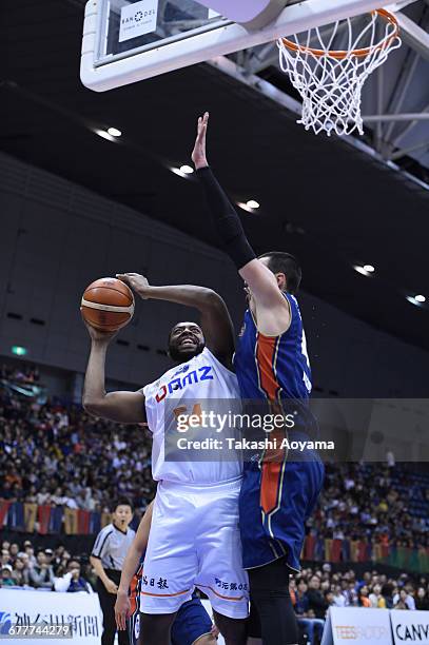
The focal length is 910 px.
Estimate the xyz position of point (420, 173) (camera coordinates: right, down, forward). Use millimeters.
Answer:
(4336, -3146, 19281)

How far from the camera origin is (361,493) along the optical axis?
27.5 meters

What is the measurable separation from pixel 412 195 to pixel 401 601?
27.6 feet

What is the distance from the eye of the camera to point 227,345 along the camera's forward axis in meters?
4.07

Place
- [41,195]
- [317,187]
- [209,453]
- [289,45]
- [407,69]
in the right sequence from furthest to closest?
[41,195] → [317,187] → [407,69] → [289,45] → [209,453]

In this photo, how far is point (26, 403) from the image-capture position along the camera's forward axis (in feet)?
73.9

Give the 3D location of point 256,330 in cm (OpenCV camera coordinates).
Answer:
(17, 3, 379)

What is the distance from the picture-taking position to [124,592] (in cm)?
451

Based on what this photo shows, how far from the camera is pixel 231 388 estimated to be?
399 centimetres

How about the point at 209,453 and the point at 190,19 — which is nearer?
the point at 209,453

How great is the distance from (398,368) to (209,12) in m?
27.4

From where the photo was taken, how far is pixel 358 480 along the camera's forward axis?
2828 cm

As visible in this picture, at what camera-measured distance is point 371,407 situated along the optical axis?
104 feet

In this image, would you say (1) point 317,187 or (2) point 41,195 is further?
(2) point 41,195

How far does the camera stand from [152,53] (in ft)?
19.9

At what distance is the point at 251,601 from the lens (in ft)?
11.7

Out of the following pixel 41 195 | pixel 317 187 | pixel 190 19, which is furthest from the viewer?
pixel 41 195

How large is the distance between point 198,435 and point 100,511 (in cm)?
1520

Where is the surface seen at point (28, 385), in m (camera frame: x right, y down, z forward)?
(-4.81, 1.63, 23.69)

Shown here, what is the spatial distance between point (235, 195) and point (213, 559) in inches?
700

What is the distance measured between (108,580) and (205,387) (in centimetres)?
481

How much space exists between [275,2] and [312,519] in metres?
19.7

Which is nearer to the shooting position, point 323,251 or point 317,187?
point 317,187
